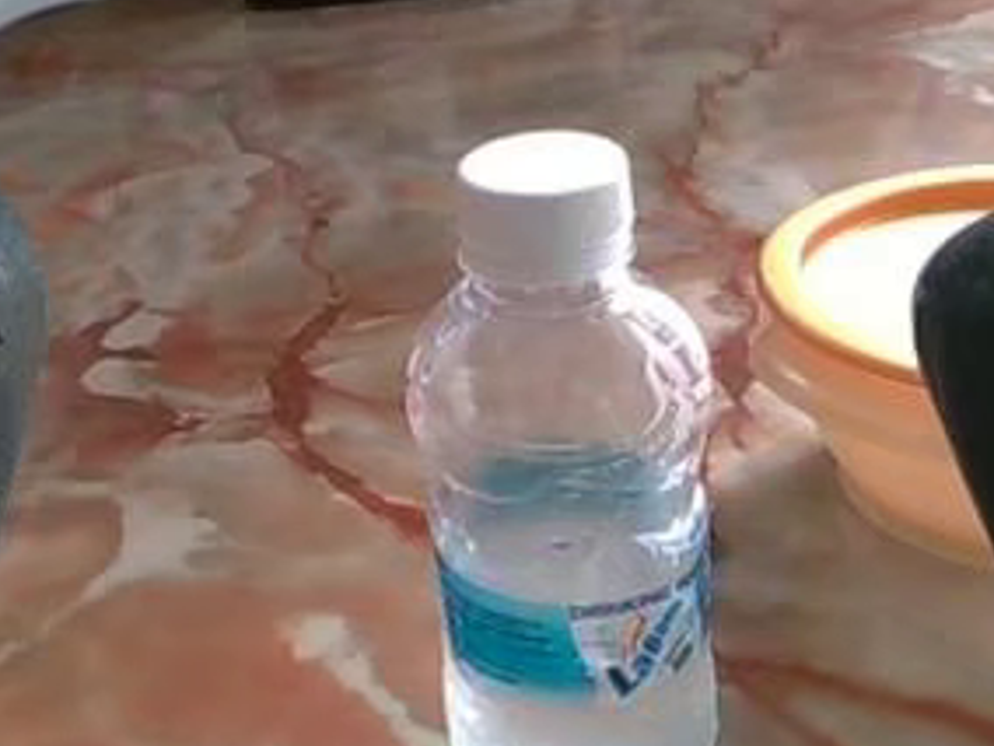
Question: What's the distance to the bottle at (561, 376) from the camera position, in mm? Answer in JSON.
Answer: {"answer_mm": 237}

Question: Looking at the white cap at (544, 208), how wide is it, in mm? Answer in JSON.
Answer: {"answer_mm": 28}

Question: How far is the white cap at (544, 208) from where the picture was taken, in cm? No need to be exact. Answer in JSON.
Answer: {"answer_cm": 23}

